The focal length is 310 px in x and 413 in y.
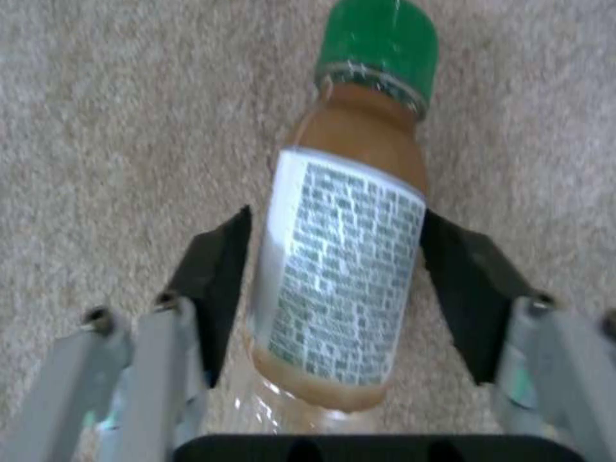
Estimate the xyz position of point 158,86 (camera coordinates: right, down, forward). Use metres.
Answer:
(-0.076, -0.054, 0.157)

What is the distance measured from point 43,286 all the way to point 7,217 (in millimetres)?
38

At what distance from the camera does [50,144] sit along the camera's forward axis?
0.170 m

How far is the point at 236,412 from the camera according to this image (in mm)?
148

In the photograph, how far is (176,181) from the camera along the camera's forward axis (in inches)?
6.08

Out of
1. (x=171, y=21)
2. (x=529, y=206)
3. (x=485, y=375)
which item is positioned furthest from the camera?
(x=171, y=21)

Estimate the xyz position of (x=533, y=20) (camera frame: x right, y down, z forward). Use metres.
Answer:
(0.090, -0.063, 0.124)

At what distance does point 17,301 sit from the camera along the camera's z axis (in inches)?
6.83

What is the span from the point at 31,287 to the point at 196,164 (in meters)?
0.111

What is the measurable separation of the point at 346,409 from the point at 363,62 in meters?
0.078

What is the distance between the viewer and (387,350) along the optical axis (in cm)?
9.8

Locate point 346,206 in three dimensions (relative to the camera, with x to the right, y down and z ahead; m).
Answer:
(0.011, -0.005, 0.089)

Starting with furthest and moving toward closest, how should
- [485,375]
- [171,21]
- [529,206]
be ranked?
[171,21] → [529,206] → [485,375]

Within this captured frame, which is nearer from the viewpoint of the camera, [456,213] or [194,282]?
[194,282]

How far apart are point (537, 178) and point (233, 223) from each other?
4.67 inches

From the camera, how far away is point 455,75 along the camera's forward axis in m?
0.130

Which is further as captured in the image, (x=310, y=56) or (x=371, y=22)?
(x=310, y=56)

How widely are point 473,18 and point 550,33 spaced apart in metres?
0.029

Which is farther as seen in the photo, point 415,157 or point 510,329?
point 415,157

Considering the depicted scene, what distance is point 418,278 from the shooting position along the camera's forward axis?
0.132 meters

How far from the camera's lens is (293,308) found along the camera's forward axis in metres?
0.092

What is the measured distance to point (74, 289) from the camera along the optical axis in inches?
6.53

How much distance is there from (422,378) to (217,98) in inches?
5.24
